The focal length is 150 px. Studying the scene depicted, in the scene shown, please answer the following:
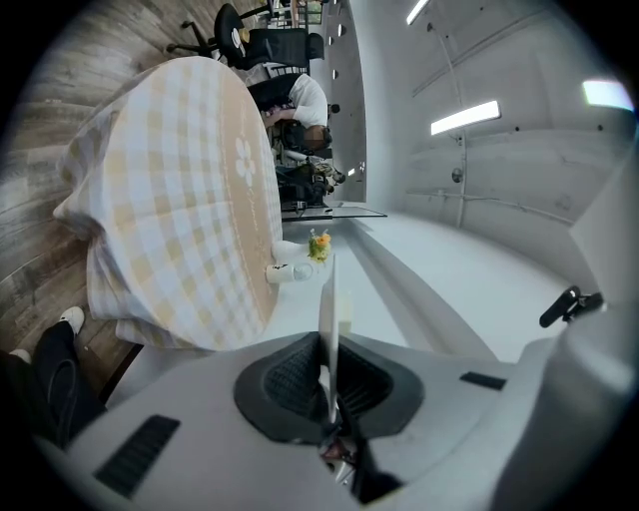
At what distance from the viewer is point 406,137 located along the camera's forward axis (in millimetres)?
2449

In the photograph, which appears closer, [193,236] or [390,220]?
[193,236]

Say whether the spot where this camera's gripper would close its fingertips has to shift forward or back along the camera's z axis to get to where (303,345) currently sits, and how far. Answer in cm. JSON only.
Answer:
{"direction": "back", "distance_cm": 2.7}

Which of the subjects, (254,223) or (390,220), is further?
(390,220)

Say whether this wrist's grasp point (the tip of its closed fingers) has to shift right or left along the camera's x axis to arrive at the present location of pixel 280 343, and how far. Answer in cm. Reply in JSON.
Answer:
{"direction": "left", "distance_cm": 3.3}

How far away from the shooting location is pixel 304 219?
4.708ft

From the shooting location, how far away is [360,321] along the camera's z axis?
2.076 feet

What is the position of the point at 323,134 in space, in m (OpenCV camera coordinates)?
(0.037, -1.273, 1.351)

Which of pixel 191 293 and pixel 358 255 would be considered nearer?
pixel 191 293

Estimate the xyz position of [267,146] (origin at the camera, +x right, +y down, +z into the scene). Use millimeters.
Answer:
(-299, -606, 713)

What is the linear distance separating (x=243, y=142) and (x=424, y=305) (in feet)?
3.33

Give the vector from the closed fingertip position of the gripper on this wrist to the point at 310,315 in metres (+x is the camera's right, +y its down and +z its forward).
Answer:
(-0.058, 0.243, 0.577)

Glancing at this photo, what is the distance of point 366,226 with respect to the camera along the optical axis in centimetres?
171.8

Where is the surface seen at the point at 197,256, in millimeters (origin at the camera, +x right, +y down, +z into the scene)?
(-248, 6, 254)

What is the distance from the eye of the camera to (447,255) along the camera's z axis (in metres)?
0.89

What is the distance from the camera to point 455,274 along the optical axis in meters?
0.64

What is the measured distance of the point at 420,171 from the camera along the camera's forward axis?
2463 mm

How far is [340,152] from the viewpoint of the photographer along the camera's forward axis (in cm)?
467.8

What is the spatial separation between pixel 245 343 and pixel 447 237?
185.7 cm

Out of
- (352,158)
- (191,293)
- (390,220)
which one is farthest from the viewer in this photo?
(352,158)

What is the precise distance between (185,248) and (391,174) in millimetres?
3566

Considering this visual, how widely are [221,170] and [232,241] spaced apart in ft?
0.65

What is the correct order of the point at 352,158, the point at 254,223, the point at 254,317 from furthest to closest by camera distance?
the point at 352,158, the point at 254,223, the point at 254,317

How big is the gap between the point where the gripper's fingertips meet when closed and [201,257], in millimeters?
303

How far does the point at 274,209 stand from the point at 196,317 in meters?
0.74

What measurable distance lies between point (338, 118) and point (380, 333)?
615.6 cm

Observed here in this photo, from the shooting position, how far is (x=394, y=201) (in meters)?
3.04
